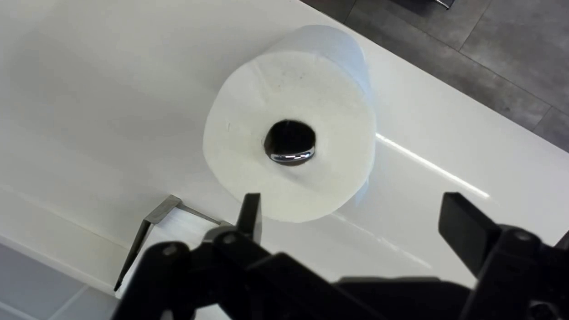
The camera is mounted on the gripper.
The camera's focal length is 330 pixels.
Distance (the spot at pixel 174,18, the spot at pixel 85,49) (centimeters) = 17
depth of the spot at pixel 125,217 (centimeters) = 68
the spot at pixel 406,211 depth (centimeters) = 63
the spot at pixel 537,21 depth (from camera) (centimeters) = 132
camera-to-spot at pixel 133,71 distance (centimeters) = 60
